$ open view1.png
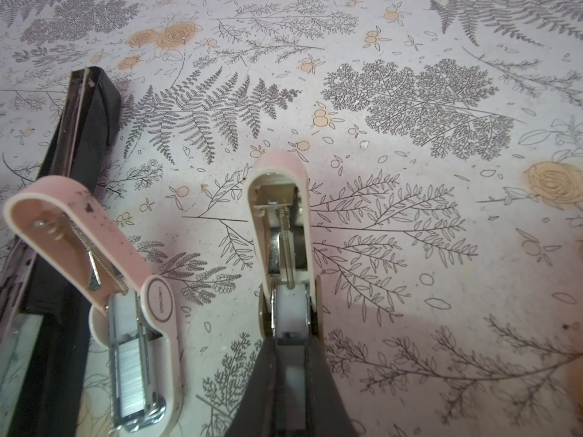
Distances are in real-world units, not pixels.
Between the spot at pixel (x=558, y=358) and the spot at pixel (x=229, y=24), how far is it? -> ~33.5 centimeters
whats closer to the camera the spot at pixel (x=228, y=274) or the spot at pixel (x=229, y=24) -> The spot at pixel (x=228, y=274)
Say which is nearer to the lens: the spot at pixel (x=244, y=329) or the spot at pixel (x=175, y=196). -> The spot at pixel (x=244, y=329)
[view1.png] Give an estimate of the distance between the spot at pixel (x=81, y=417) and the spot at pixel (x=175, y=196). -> ~11.7 centimeters
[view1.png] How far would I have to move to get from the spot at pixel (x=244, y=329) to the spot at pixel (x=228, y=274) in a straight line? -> ~3.0 centimeters
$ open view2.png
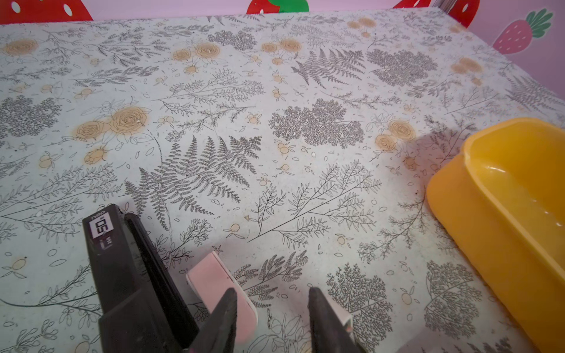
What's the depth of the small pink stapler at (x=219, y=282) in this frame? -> ~14.2 centimeters
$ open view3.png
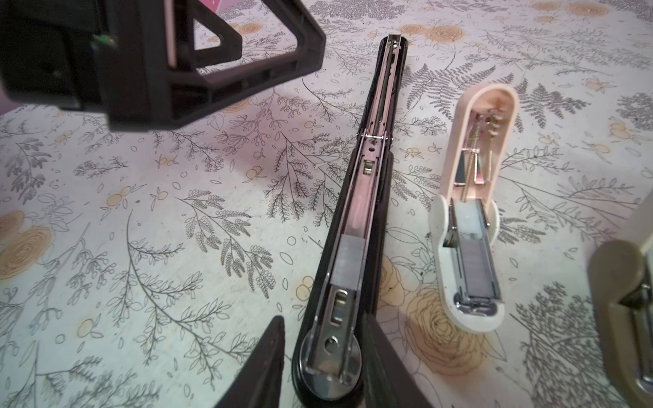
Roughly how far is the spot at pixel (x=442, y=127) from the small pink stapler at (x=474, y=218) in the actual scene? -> ~9.9 centimeters
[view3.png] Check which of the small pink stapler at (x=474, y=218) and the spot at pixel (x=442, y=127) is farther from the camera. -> The spot at pixel (x=442, y=127)
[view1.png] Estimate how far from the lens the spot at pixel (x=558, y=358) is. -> ~10.6 centimeters
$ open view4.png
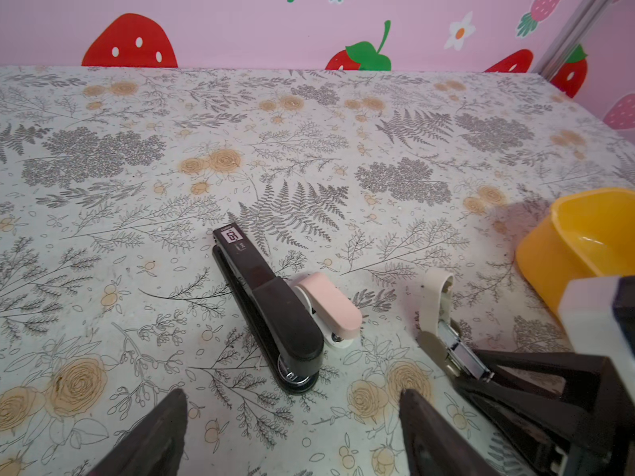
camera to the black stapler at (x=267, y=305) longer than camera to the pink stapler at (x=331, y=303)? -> Nope
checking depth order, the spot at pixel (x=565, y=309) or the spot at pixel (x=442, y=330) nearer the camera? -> The spot at pixel (x=565, y=309)
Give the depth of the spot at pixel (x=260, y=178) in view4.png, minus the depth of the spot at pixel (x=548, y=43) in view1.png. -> 16.0 centimeters
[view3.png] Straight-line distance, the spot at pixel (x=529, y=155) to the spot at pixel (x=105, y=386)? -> ~29.7 centimeters
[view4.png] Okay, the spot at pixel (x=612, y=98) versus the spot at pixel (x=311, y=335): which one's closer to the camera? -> The spot at pixel (x=311, y=335)
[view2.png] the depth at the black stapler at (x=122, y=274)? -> ~12.8 centimeters
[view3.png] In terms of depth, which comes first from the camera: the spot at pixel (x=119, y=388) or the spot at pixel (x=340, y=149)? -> The spot at pixel (x=119, y=388)
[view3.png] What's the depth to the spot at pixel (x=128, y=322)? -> ~13.4 centimeters
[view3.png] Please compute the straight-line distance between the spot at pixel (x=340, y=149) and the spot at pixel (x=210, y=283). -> ~13.2 centimeters
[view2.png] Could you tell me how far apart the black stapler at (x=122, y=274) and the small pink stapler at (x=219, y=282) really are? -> ~6.1 centimeters
